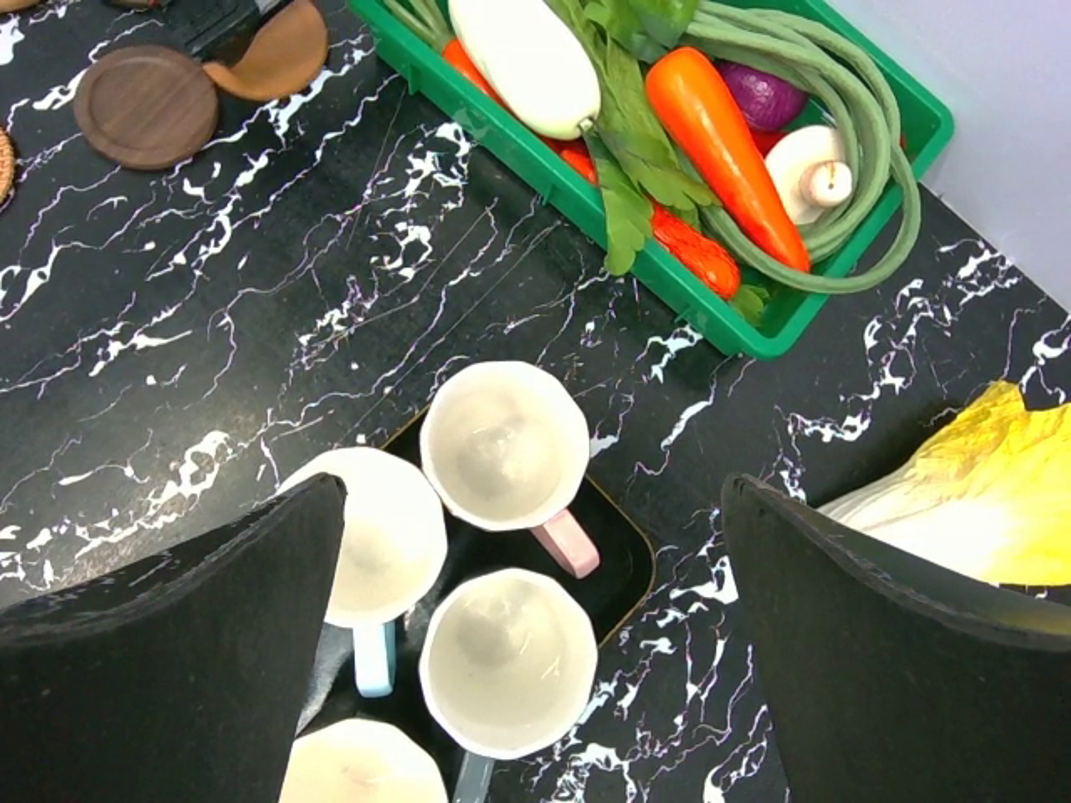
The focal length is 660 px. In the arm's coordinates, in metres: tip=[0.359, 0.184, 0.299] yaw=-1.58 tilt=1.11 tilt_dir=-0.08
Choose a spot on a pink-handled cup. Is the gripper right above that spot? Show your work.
Pink-handled cup: at (504, 435)
Spot straight below the gripper: (487, 532)
Error right in the picture ≈ 0.011 m
Error up in the picture ≈ 0.054 m
Picture right, in the arm's axes = (cos(yaw), sin(yaw)) = (cos(-1.58), sin(-1.58)) = (-0.009, -1.000)
Picture up, in the arm's axes = (-sin(yaw), cos(yaw)) = (1.000, -0.009)
Move = error right * picture right + error up * picture up = 0.011 * (-0.009, -1.000) + 0.054 * (1.000, -0.009) = (0.054, -0.011) m
Target = tip + move = (0.359, 0.184) + (0.054, -0.011) = (0.413, 0.173) m
Length of the move = sqrt(0.054^2 + (-0.011)^2) = 0.055 m
Lined up (within 0.02 m)? 0.055 >= 0.02, so no
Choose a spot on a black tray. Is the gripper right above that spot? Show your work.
Black tray: at (611, 593)
Spot straight below the gripper: (487, 532)
Error right in the picture ≈ 0.088 m
Error up in the picture ≈ -0.032 m
Picture right, in the arm's axes = (cos(yaw), sin(yaw)) = (cos(-1.58), sin(-1.58)) = (-0.009, -1.000)
Picture up, in the arm's axes = (-sin(yaw), cos(yaw)) = (1.000, -0.009)
Move = error right * picture right + error up * picture up = 0.088 * (-0.009, -1.000) + (-0.032) * (1.000, -0.009) = (-0.033, -0.088) m
Target = tip + move = (0.359, 0.184) + (-0.033, -0.088) = (0.326, 0.096) m
Length of the move = sqrt((-0.033)^2 + (-0.088)^2) = 0.094 m
Lined up (within 0.02 m)? 0.094 >= 0.02, so no
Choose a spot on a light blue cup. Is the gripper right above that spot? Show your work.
Light blue cup: at (392, 556)
Spot straight below the gripper: (487, 532)
Error right in the picture ≈ -0.044 m
Error up in the picture ≈ -0.010 m
Picture right, in the arm's axes = (cos(yaw), sin(yaw)) = (cos(-1.58), sin(-1.58)) = (-0.009, -1.000)
Picture up, in the arm's axes = (-sin(yaw), cos(yaw)) = (1.000, -0.009)
Move = error right * picture right + error up * picture up = -0.044 * (-0.009, -1.000) + (-0.010) * (1.000, -0.009) = (-0.010, 0.044) m
Target = tip + move = (0.359, 0.184) + (-0.010, 0.044) = (0.349, 0.228) m
Length of the move = sqrt((-0.010)^2 + 0.044^2) = 0.045 m
Lined up (within 0.02 m)? 0.045 >= 0.02, so no
